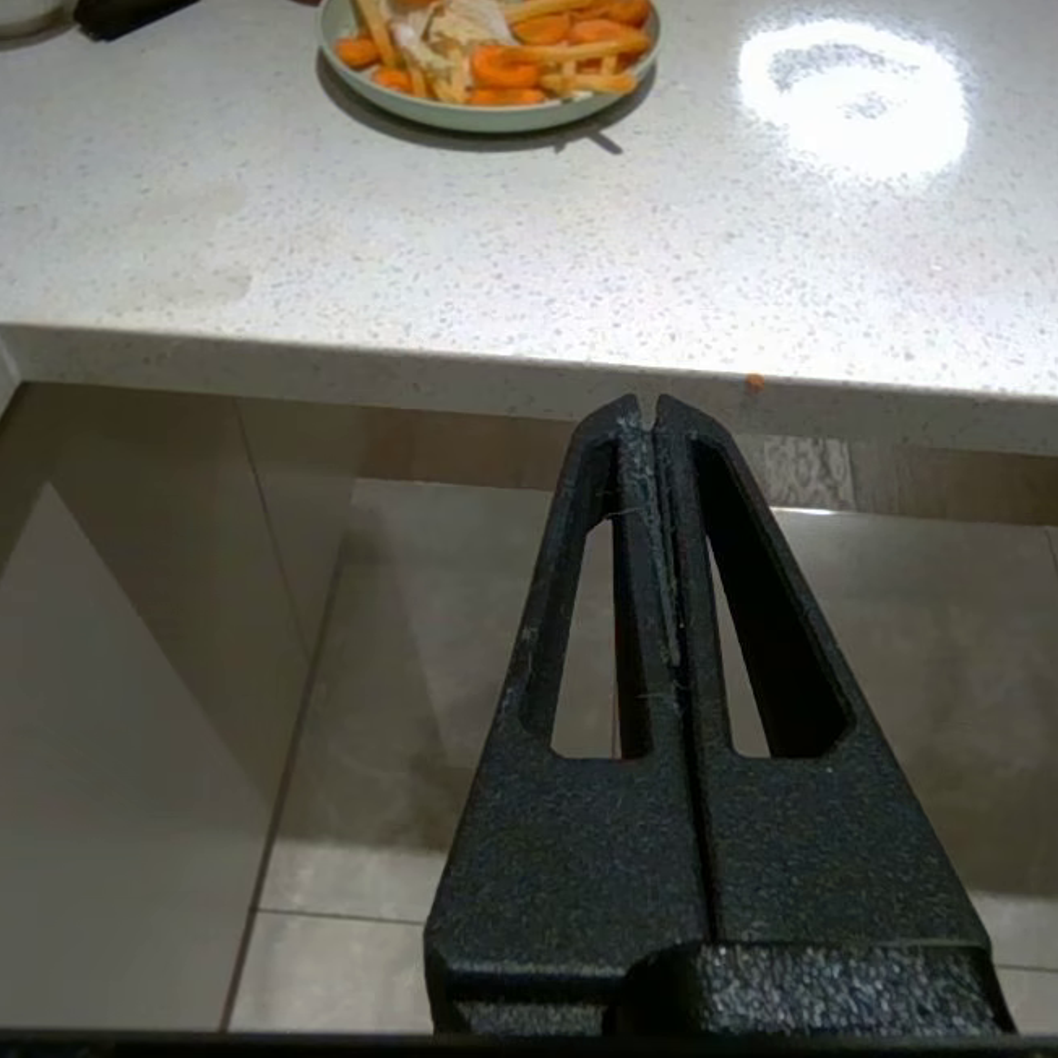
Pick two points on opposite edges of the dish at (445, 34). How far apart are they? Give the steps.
Physical size ≈ 19.6 cm
Edge pixels: (318, 34), (659, 34)
Size in pixels = 659 - 318 = 341 px
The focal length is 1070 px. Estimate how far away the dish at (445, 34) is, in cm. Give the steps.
Distance = focal length × physical size / size in pixels = 1070 × 19.6 / 341 = 61.5 cm
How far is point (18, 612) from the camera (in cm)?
53.8
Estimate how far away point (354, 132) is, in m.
0.58
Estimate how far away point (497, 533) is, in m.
1.48
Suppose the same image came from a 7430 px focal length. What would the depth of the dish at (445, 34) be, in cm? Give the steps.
Distance = focal length × physical size / size in pixels = 7430 × 19.6 / 341 = 427.1 cm
